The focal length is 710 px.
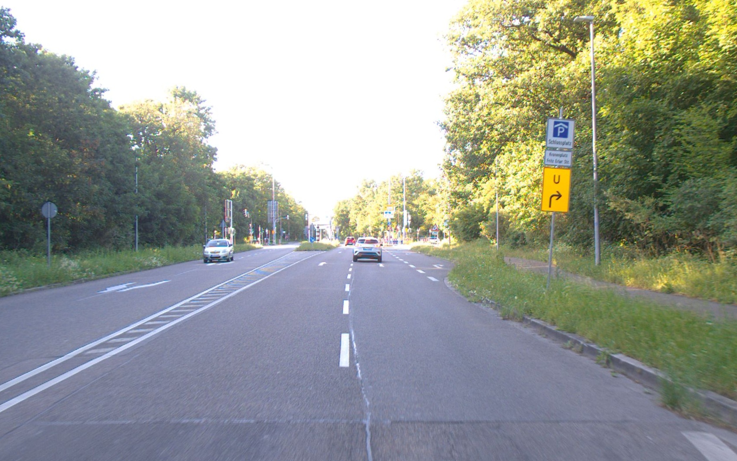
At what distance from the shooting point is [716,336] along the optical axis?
7.47 meters

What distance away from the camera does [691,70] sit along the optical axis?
22.0m

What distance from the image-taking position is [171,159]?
7120 centimetres

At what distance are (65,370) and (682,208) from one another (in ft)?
53.1

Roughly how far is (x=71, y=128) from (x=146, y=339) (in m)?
40.8

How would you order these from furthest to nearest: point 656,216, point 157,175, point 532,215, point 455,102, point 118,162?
point 157,175 → point 118,162 → point 532,215 → point 455,102 → point 656,216

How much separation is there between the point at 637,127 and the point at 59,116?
36.4 metres

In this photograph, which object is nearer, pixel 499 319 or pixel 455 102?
pixel 499 319

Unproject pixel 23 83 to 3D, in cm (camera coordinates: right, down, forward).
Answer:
(-1865, -755, 3905)

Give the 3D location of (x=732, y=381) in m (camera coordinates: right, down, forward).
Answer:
(3.41, 1.35, 6.48)

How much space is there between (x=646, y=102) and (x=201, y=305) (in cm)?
1714

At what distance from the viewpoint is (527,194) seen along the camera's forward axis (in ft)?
153

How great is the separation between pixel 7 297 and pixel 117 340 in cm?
1299

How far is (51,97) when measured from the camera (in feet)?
168

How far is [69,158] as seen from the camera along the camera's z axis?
41955 mm

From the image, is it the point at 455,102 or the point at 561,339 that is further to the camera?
the point at 455,102

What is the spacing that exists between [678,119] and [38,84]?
39.3 metres

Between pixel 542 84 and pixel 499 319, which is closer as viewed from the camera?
pixel 499 319

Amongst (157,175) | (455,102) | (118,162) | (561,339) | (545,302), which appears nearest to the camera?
(561,339)

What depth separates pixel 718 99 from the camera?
21.7 m

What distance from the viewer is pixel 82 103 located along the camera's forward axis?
46.4m

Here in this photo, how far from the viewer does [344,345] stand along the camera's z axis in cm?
998

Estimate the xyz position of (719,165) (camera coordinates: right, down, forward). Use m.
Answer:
(10.71, -1.90, 21.17)
